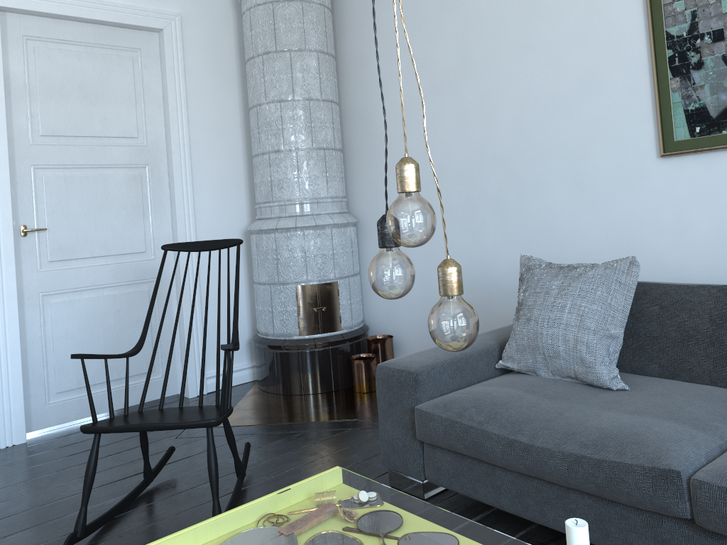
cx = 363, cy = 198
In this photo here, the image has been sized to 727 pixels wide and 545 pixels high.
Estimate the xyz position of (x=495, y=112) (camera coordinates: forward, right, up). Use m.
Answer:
(3.38, 0.71, 0.46)

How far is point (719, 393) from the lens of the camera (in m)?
2.08

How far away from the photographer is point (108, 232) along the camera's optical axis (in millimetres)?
3759

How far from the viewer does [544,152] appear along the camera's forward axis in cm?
316

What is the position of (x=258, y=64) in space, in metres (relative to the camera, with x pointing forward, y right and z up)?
(4.00, -0.67, 0.86)

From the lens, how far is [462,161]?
3563 millimetres

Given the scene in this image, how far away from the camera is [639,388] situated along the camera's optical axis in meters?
2.18

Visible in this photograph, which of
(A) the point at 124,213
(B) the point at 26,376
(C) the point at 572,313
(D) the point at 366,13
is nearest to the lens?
(C) the point at 572,313

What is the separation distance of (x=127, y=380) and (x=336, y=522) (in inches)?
344

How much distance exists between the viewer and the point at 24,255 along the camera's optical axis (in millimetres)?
3457

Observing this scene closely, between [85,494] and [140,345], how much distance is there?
2.01 feet

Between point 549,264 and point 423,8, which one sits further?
point 423,8

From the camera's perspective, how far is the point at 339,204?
4056 millimetres

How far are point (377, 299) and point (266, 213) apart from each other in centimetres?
93

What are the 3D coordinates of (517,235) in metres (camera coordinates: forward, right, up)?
(3.30, 0.81, -0.20)

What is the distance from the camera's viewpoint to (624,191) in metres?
2.85

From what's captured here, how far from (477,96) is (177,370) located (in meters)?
2.51

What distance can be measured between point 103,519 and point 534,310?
1.79 metres

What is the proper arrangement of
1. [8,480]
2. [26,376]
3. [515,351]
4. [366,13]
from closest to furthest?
[515,351] → [8,480] → [26,376] → [366,13]

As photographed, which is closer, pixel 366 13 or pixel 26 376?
pixel 26 376

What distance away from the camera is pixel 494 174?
340 centimetres

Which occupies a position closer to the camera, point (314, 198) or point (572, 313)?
point (572, 313)

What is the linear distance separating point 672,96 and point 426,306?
1.85 meters
